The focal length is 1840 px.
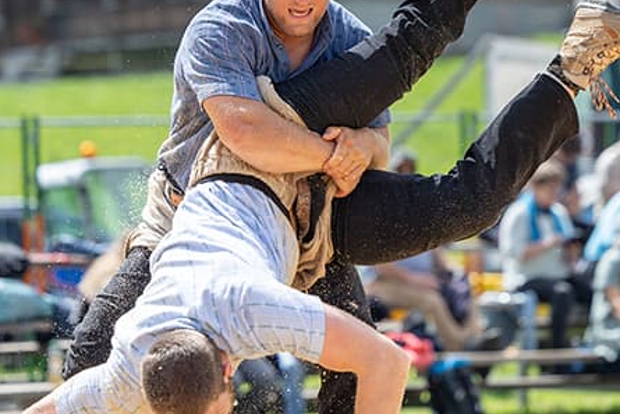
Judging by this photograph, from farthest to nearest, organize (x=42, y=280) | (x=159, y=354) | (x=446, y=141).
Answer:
(x=446, y=141)
(x=42, y=280)
(x=159, y=354)

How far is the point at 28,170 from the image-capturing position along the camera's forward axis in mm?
13696

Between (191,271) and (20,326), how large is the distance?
19.8ft

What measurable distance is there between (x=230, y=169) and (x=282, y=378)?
5.05 metres

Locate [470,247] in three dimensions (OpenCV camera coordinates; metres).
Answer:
(1.37, 0.35, 15.79)

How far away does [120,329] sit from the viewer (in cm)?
589

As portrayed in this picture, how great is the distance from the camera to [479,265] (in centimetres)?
1582

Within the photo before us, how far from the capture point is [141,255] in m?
6.71

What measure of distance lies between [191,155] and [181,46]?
1.28ft

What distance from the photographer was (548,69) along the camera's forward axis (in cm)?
673

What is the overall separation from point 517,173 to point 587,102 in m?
12.5

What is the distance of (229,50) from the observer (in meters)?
6.35

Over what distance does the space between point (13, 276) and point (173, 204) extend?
236 inches

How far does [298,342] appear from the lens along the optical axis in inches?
228

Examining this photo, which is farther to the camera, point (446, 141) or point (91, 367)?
point (446, 141)

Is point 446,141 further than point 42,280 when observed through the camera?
Yes

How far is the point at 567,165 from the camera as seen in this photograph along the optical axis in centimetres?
1757

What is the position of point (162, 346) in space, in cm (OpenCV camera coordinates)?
(-45, 42, 561)

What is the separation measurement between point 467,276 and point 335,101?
26.9 ft

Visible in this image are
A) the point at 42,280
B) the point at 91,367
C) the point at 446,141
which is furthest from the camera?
the point at 446,141

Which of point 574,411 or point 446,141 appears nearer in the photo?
point 574,411

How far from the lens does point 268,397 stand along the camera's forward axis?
34.8ft

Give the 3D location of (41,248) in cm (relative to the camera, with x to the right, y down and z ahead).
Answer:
(-197, 31, 1343)
